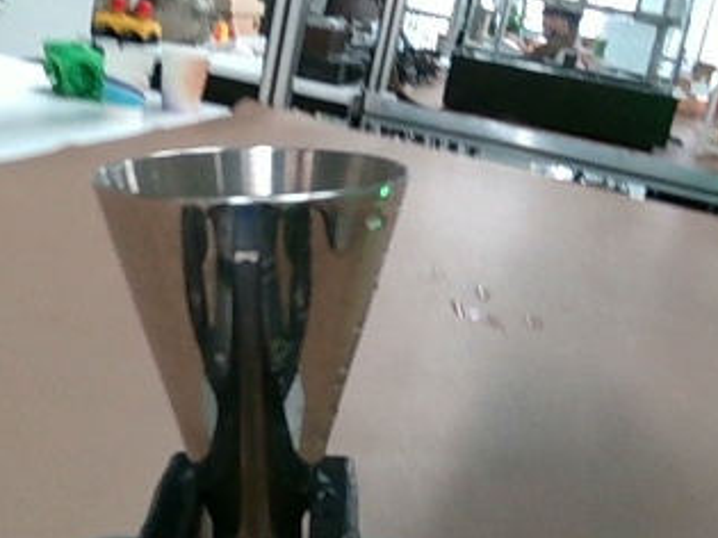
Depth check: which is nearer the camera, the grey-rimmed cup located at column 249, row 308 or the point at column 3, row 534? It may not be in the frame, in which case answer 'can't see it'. the grey-rimmed cup located at column 249, row 308
